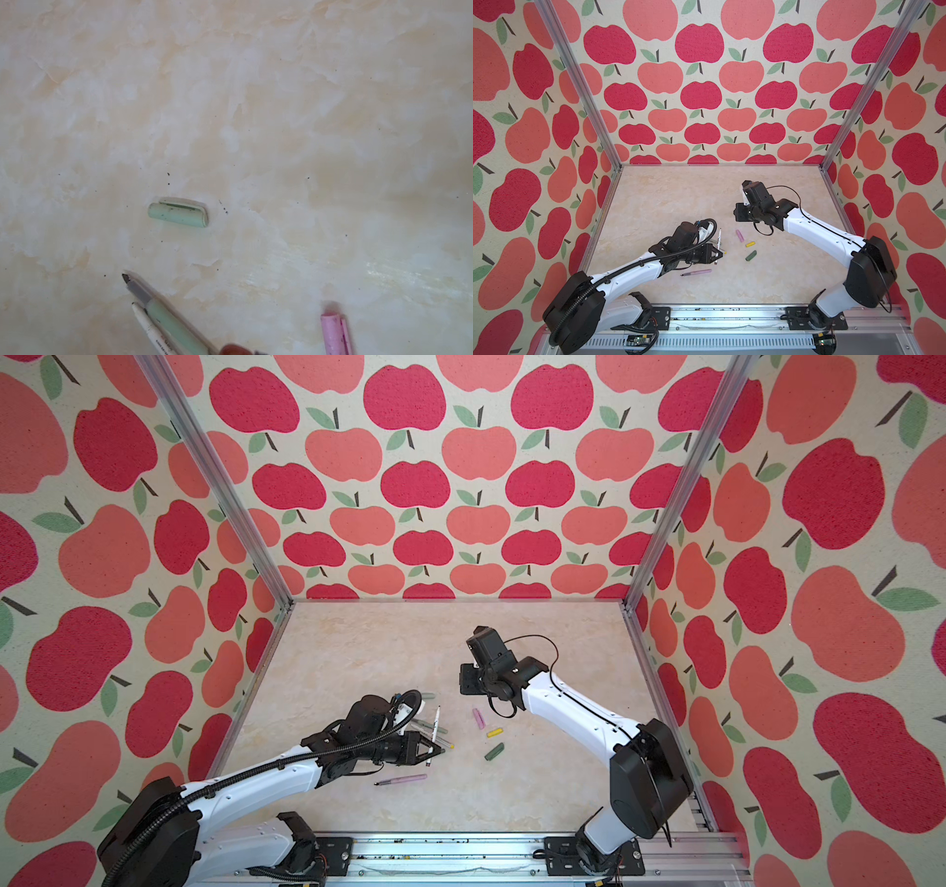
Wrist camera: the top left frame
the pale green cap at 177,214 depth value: 27.0 cm
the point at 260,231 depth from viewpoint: 25.3 cm
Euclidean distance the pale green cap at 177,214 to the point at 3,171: 26.0 cm
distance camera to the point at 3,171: 37.8 cm
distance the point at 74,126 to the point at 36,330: 20.8 cm
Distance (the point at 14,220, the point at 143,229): 18.0 cm
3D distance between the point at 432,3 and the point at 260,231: 20.8 cm
